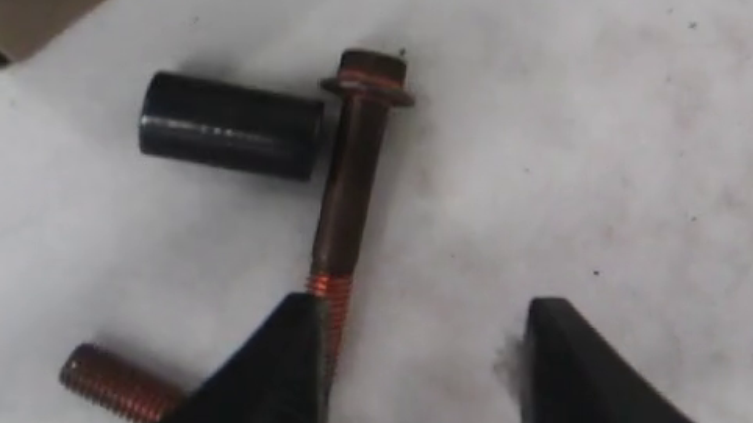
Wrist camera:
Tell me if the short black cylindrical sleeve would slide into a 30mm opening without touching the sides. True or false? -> true
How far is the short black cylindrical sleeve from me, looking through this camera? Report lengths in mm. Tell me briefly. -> The short black cylindrical sleeve sits about 152mm away.
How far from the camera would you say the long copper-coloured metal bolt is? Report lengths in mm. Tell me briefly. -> That's 159mm.
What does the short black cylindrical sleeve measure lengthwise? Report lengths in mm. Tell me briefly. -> Around 35mm, longest side.
